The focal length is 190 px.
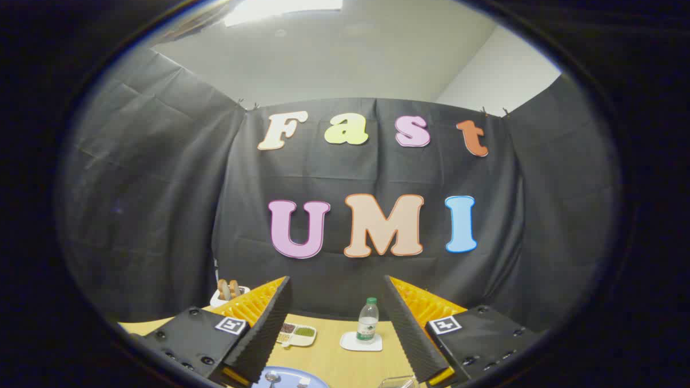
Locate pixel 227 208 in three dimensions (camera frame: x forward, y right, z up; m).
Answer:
(0.879, -0.640, -0.080)

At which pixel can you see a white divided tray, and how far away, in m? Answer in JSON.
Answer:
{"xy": [297, 334], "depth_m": 0.451}

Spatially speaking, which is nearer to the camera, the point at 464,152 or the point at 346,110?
the point at 464,152

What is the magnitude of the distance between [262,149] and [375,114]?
712 millimetres

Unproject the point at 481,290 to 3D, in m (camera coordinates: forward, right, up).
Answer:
(0.598, 0.660, -0.512)

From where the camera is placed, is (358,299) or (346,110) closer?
(358,299)

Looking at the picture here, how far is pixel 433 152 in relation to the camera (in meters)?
0.87

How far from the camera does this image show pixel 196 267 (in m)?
0.67

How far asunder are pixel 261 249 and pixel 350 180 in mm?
566

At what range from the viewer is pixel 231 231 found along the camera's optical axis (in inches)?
32.69

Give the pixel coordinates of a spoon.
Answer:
[271,379]

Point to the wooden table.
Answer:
(345, 363)

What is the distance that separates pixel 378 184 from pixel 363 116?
496 millimetres

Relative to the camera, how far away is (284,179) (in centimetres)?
90.9

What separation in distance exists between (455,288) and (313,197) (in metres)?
0.82

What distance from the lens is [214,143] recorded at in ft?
2.97

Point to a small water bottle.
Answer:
[367, 321]

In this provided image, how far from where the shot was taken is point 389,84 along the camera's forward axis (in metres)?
2.20

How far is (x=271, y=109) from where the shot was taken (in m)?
1.15

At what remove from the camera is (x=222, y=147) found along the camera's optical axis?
0.96 meters

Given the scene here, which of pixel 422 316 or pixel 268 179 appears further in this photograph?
pixel 268 179
